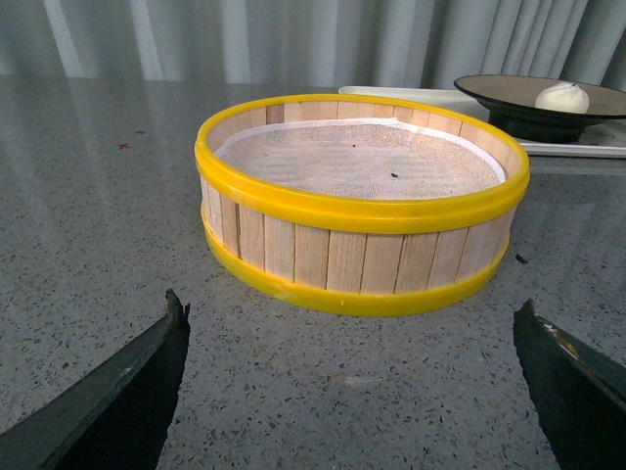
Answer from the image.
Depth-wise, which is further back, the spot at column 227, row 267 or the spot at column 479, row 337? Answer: The spot at column 227, row 267.
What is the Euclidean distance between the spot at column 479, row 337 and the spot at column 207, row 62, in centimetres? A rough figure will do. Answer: 70 cm.
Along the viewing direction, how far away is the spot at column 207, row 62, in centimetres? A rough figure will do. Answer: 72 cm.
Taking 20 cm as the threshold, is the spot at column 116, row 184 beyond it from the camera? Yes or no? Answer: Yes.
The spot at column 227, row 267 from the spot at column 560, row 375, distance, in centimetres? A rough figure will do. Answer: 19 cm.
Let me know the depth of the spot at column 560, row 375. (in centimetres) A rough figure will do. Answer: 8 cm.
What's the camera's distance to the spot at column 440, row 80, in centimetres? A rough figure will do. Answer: 72 cm.
